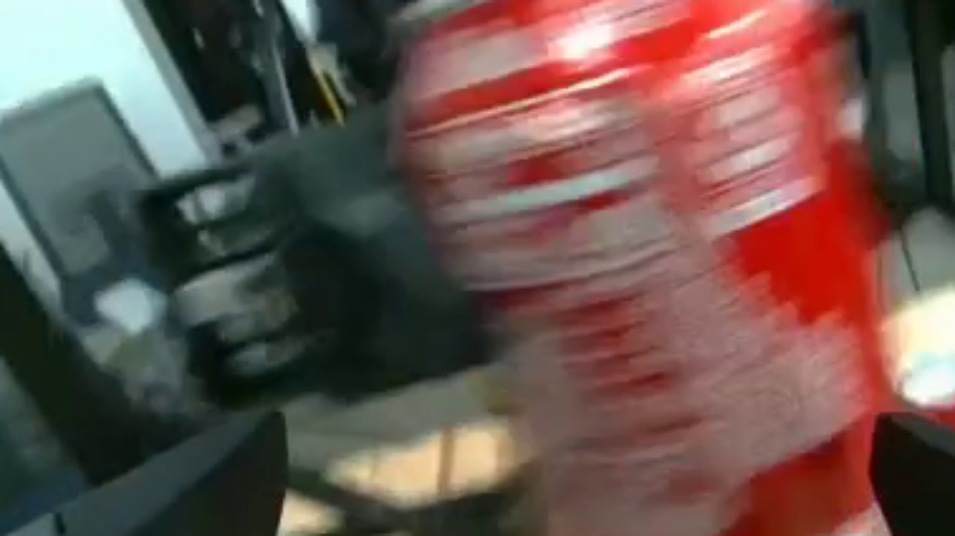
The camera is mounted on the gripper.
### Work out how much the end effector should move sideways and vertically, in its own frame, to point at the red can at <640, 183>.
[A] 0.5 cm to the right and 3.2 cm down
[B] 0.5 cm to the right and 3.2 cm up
[B] 0.5 cm to the right and 3.2 cm up

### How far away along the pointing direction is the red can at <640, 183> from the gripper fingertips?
1.0 cm

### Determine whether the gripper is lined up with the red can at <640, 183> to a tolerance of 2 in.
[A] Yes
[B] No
[A] Yes

